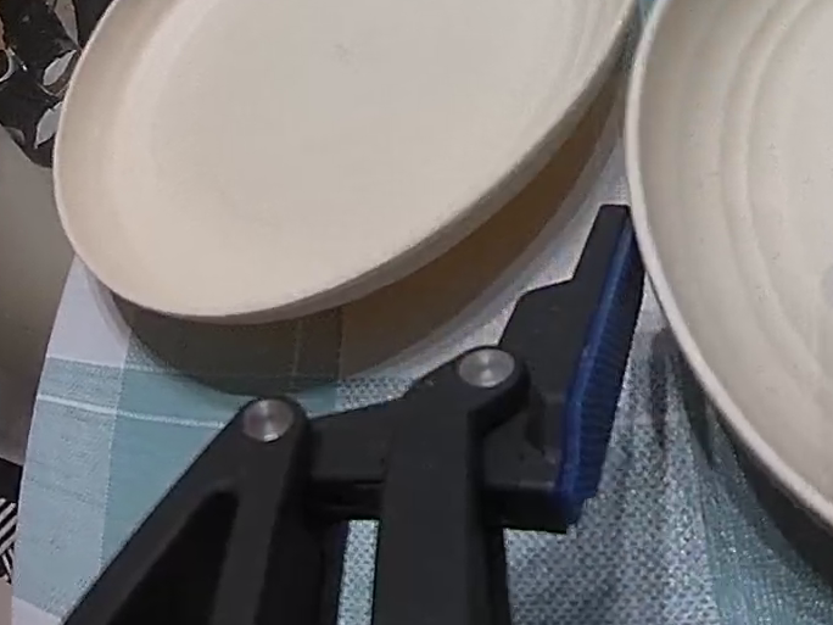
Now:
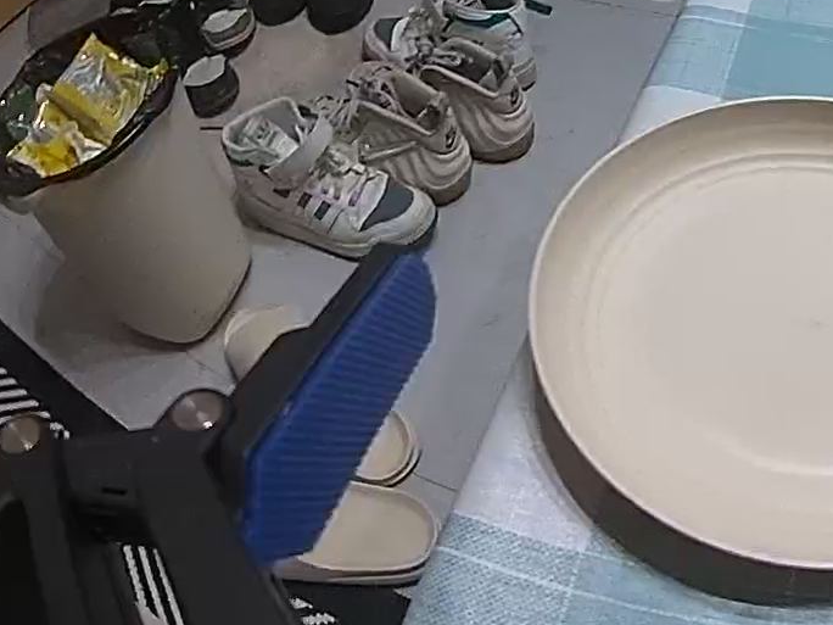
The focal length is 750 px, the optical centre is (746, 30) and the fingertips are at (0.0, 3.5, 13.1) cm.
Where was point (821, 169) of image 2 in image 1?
out of view
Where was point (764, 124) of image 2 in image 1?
out of view
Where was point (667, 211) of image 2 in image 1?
[197, 5]
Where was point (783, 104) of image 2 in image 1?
out of view
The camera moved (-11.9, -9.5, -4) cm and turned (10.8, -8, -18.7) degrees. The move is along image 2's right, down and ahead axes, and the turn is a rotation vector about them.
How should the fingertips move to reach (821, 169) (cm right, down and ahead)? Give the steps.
Match in image 1: out of view, so can't triangulate
Estimated depth ≈ 31.0 cm
Right of the camera = (x − centre x) × depth / focal length = (821 − 746) × 31.0 / 750 = 3.1 cm
Down from the camera = (y − centre y) × depth / focal length = (169 − 30) × 31.0 / 750 = 5.7 cm
Offset = (right, down, depth) − fingertips = (3.1, 5.7, 31.0) − (0.0, 3.5, 13.1) = (3.1, 2.2, 17.9) cm
Between the fingers? no
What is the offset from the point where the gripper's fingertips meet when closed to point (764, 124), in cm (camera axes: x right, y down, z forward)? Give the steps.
Match in image 1: out of view, so can't triangulate
Estimated depth ≈ 31.6 cm
Right of the camera = (x − centre x) × depth / focal length = (764 − 746) × 31.6 / 750 = 0.8 cm
Down from the camera = (y − centre y) × depth / focal length = (124 − 30) × 31.6 / 750 = 4.0 cm
Offset = (right, down, depth) − fingertips = (0.8, 4.0, 31.6) − (0.0, 3.5, 13.1) = (0.8, 0.5, 18.5) cm
Between the fingers? no
